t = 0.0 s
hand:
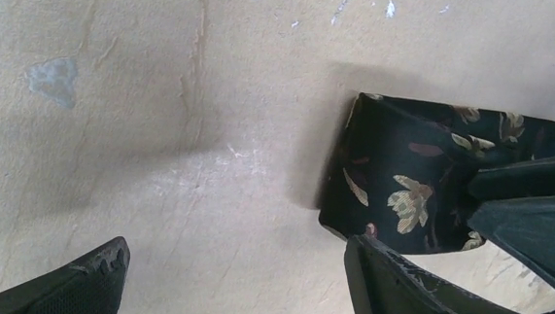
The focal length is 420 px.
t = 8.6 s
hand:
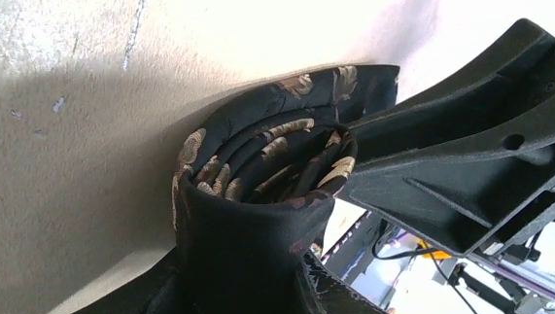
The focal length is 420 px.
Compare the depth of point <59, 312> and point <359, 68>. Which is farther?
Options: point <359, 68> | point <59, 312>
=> point <359, 68>
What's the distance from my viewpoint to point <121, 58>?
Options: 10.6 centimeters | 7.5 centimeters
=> 10.6 centimeters
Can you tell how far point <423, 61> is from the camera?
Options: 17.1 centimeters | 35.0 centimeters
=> 35.0 centimeters
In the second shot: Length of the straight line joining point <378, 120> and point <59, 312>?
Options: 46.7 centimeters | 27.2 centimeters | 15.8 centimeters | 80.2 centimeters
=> 15.8 centimeters
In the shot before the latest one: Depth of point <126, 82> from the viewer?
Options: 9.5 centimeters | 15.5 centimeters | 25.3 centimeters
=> 15.5 centimeters
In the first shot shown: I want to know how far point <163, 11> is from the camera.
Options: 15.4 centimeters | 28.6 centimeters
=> 15.4 centimeters
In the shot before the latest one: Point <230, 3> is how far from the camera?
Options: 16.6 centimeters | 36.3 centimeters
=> 16.6 centimeters
